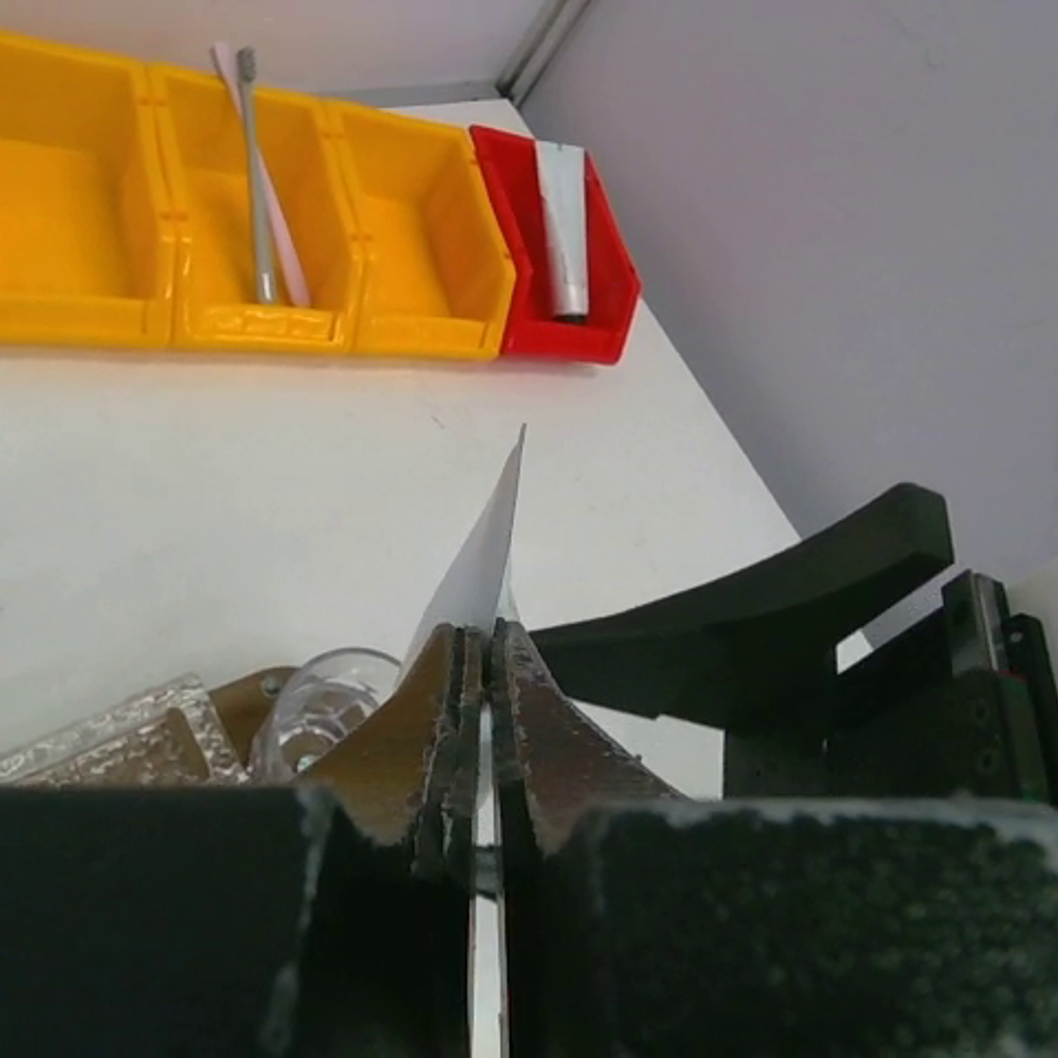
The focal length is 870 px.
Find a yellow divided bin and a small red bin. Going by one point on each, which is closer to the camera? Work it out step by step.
Yellow divided bin: pixel (56, 232), depth ≈ 54.5 cm
Small red bin: pixel (508, 155), depth ≈ 69.2 cm
Compare the depths: 54.5 < 69.2
Closer: yellow divided bin
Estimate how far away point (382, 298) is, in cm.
65.8
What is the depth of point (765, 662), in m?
0.220
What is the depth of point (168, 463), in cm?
52.7
